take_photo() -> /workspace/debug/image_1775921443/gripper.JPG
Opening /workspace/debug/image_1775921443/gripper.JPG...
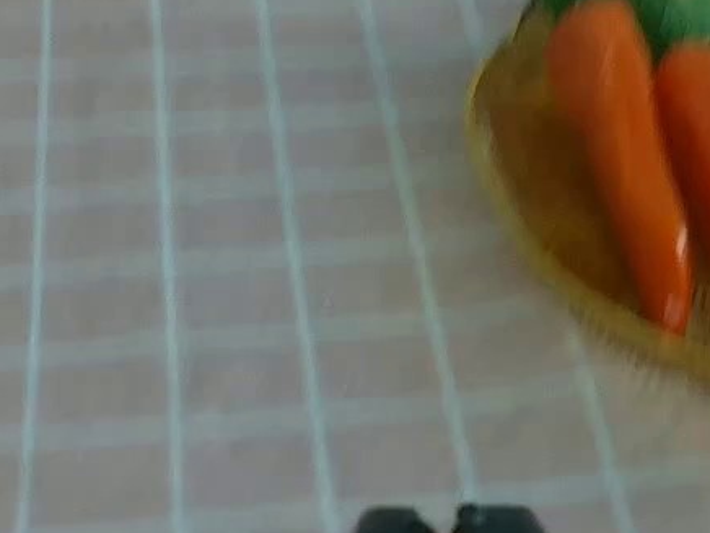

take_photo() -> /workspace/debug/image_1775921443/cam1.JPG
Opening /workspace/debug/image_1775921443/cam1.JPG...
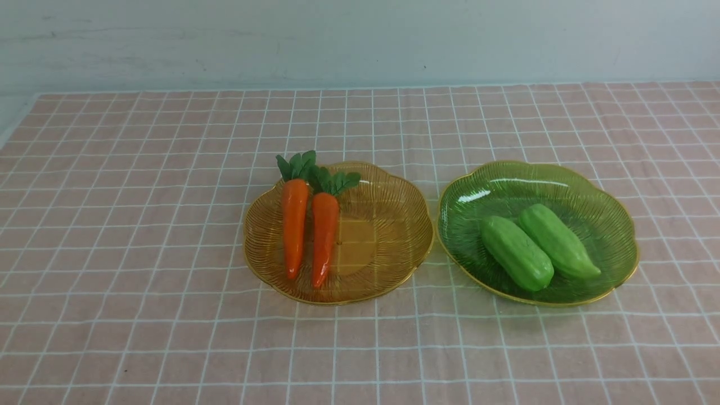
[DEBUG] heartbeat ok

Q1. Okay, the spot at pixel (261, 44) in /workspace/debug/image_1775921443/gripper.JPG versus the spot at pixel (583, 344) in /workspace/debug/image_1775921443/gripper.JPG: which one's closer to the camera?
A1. spot at pixel (583, 344) in /workspace/debug/image_1775921443/gripper.JPG

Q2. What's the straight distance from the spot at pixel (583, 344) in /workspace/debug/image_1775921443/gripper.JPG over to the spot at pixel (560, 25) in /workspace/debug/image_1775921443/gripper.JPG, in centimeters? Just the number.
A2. 10.6

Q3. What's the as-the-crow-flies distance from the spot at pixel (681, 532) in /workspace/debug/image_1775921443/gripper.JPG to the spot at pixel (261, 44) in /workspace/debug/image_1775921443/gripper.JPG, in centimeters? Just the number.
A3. 21.3

